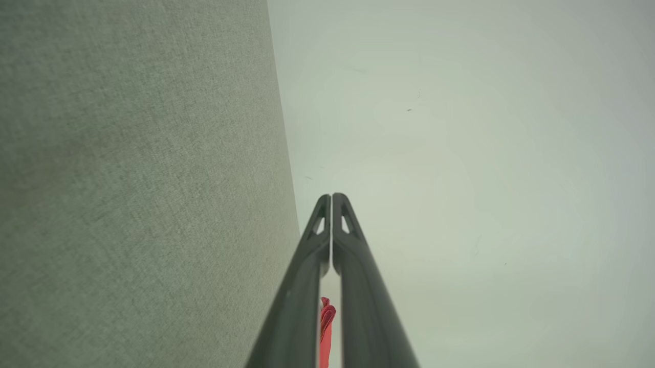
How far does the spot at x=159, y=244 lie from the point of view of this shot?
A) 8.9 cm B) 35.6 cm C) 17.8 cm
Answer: C) 17.8 cm
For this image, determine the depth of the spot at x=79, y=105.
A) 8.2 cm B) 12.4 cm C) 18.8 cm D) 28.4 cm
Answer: B) 12.4 cm
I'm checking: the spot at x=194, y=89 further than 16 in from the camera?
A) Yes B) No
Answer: B) No
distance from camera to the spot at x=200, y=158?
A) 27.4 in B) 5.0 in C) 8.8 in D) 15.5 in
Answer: C) 8.8 in
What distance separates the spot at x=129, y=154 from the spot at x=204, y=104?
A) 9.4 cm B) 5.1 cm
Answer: A) 9.4 cm
